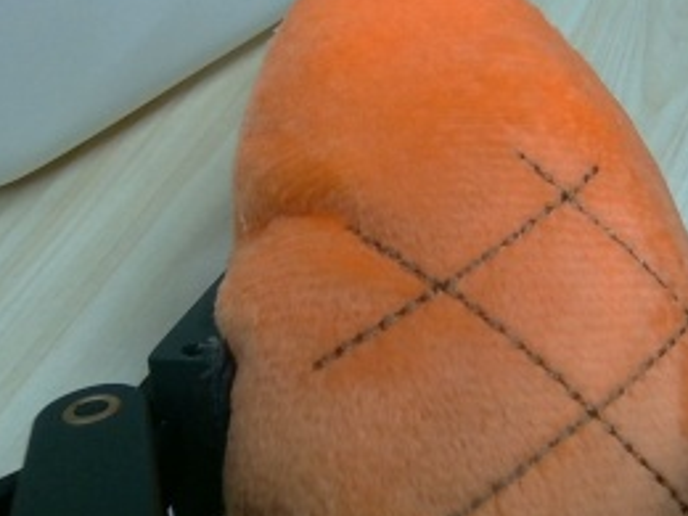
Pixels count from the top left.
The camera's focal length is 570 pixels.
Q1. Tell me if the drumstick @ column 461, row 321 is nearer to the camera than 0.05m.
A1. No

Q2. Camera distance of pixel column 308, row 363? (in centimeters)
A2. Roughly 6.5cm.

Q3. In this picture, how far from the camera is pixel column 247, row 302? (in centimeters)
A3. About 7.1cm from the camera.

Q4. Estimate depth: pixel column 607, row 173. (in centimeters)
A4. Roughly 6.6cm from the viewpoint.

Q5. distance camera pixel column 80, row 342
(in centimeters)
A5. About 15.9cm.

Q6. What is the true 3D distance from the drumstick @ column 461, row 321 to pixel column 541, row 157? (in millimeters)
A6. About 22mm apart.

